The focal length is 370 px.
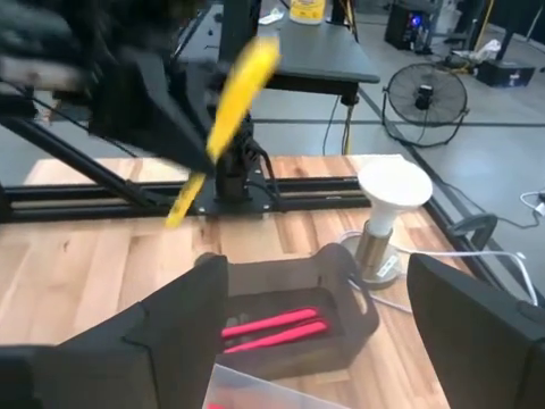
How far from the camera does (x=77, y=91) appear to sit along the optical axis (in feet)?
0.70

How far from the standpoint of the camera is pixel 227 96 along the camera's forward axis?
0.696 ft

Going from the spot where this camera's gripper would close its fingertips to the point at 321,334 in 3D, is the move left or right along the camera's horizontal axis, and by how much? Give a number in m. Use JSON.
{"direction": "right", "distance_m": 0.048}

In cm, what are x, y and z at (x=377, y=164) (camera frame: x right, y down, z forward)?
(13.7, -5.2, 47.4)

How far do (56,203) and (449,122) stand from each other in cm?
271.4

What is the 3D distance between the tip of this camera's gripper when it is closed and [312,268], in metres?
0.41

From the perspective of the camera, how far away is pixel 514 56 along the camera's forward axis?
4.48m

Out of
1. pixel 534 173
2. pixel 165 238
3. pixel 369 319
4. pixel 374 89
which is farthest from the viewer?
pixel 374 89

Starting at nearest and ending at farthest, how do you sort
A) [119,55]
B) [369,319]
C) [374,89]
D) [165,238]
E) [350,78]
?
1. [119,55]
2. [369,319]
3. [165,238]
4. [350,78]
5. [374,89]

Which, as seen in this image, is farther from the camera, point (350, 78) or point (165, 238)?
point (350, 78)

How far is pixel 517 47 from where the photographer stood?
15.743ft

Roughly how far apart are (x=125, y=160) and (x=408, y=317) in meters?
0.59

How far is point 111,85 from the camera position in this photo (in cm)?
21.1

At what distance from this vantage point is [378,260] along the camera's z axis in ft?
1.75

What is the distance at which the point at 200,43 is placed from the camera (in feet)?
3.21

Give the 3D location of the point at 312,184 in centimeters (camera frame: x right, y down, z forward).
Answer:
(7.7, -3.7, 69.5)

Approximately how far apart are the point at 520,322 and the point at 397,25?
18.104 ft

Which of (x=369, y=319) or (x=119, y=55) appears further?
(x=369, y=319)

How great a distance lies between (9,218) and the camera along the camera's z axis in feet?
1.90

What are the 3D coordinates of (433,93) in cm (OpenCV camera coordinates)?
(117.9, -81.1, 264.5)

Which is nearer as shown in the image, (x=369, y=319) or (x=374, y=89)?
(x=369, y=319)

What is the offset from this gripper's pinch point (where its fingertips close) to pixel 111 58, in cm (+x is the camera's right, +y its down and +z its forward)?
(-10.3, -10.0, 9.7)

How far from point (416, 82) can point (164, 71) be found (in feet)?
9.20

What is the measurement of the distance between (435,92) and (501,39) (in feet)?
8.80

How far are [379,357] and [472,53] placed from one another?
473.5 centimetres

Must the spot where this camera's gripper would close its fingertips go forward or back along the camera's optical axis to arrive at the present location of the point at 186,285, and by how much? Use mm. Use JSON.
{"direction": "back", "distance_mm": 27}

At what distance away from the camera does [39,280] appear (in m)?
0.50
